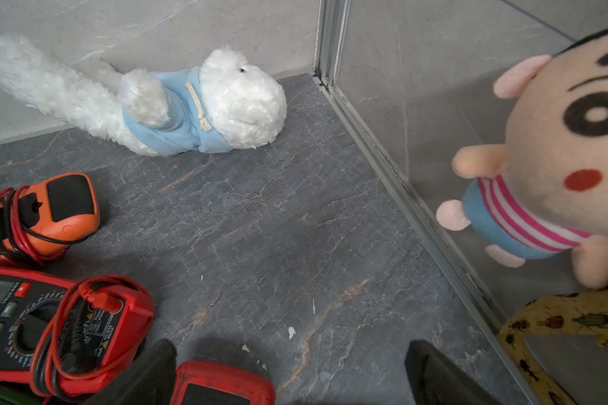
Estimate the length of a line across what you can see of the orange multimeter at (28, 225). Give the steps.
Real span ≈ 8.1 cm
Opposite edges: (19, 188), (38, 263)
Span in the image = √((38 - 19)² + (263 - 188)²) = 77 px
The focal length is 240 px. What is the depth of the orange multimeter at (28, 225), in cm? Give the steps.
Depth = focal length × real span / span in the image = 240 × 8.1 / 77 = 25.2 cm
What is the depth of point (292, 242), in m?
0.291
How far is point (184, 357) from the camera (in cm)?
23.3
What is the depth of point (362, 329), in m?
0.247
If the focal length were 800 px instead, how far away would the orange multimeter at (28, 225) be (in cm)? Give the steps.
Depth = focal length × real span / span in the image = 800 × 8.1 / 77 = 84.2 cm
